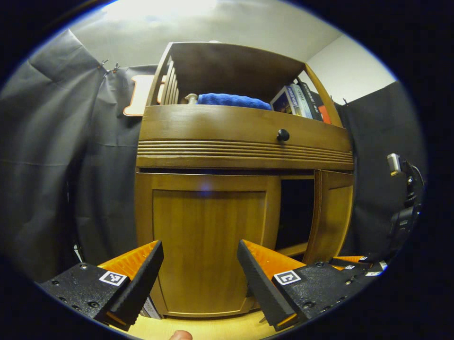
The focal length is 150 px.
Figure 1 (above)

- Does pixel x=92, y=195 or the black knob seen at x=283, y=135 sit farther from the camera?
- pixel x=92, y=195
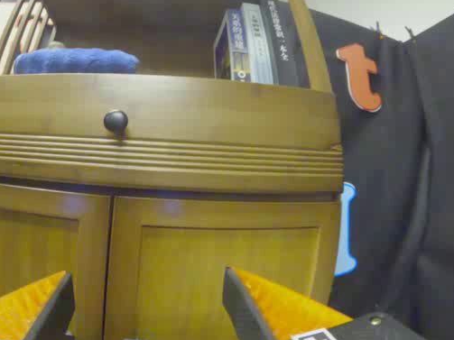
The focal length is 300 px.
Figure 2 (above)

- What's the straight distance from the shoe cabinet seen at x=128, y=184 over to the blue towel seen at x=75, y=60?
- 8.0 inches
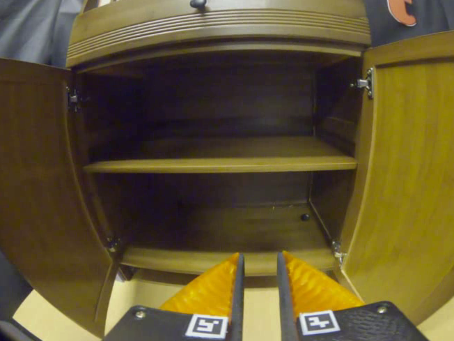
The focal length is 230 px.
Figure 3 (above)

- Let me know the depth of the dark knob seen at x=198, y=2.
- 9.7 inches
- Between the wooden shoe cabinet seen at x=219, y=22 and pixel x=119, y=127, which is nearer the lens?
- the wooden shoe cabinet seen at x=219, y=22
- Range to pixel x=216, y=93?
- 25.2 inches
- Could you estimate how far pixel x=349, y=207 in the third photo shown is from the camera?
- 15.2 inches
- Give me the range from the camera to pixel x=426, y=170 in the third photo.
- 6.7 inches
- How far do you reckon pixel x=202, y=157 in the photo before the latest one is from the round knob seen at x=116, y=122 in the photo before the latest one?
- 4.0 inches
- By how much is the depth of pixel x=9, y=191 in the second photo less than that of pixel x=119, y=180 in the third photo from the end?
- 12.0 inches
